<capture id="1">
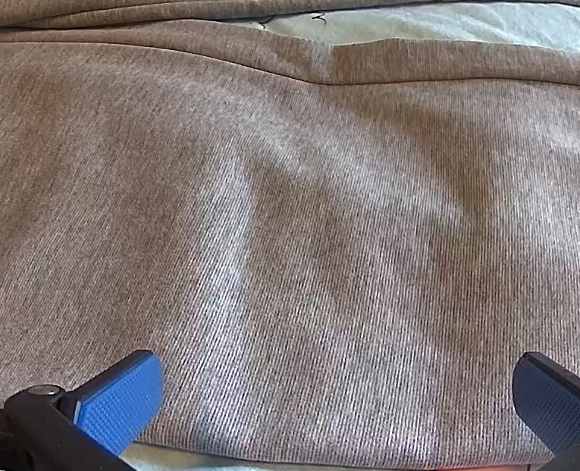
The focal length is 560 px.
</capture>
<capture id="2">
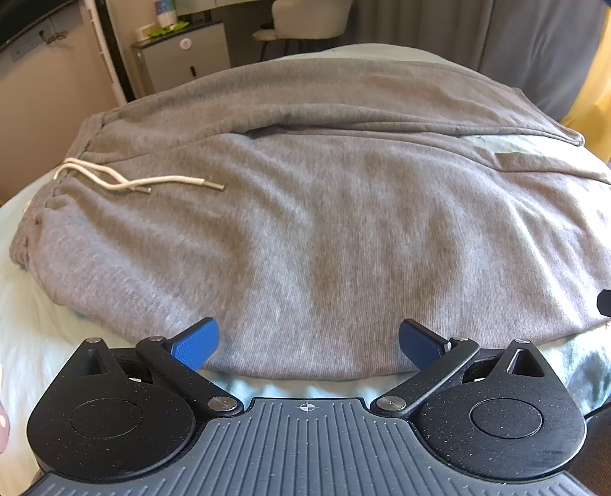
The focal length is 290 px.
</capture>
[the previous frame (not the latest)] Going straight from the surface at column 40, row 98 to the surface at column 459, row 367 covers 0.27 m.
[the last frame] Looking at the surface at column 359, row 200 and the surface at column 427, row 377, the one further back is the surface at column 359, row 200.
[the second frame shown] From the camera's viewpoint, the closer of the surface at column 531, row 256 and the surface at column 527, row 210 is the surface at column 531, row 256.
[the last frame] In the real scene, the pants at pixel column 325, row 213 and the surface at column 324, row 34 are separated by 1.39 m, point to point.
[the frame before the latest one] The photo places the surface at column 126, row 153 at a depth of 0.28 m.
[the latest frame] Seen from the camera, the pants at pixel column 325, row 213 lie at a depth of 0.24 m.
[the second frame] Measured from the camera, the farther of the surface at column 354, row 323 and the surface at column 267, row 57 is the surface at column 267, row 57.
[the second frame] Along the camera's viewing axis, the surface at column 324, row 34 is 1.12 m out.
